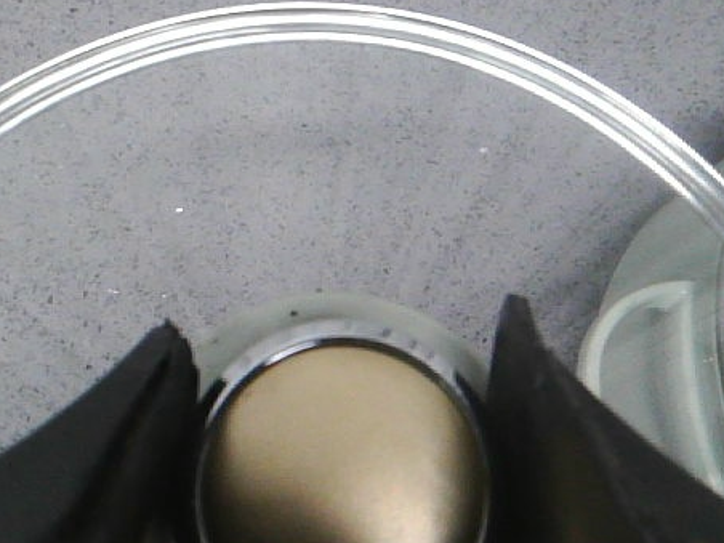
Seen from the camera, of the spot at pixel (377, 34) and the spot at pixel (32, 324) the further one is the spot at pixel (32, 324).
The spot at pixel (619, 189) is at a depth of 39.6cm.
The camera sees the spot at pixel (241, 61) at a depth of 41.5cm.
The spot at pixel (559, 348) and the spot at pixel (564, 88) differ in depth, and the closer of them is the spot at pixel (564, 88).
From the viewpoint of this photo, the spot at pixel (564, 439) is 9.5cm away.
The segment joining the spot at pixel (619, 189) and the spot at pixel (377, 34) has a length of 24.7cm.
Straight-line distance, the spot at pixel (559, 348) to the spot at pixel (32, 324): 24.4cm.
